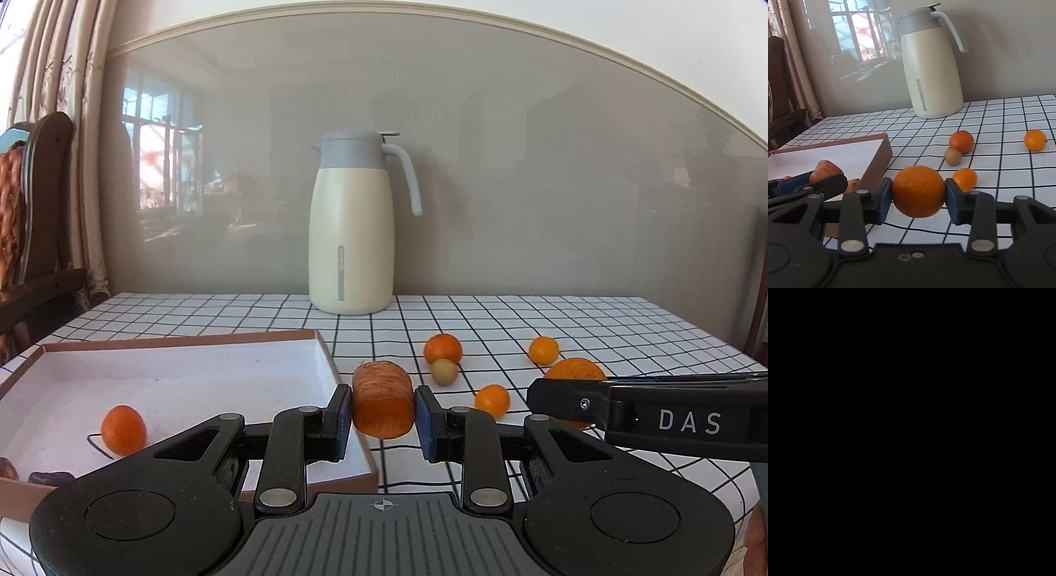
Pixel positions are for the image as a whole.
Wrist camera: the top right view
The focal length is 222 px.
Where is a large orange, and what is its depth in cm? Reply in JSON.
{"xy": [918, 191], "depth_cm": 11.8}
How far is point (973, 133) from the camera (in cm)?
42.5
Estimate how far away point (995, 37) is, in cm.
52.7
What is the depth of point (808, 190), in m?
0.151
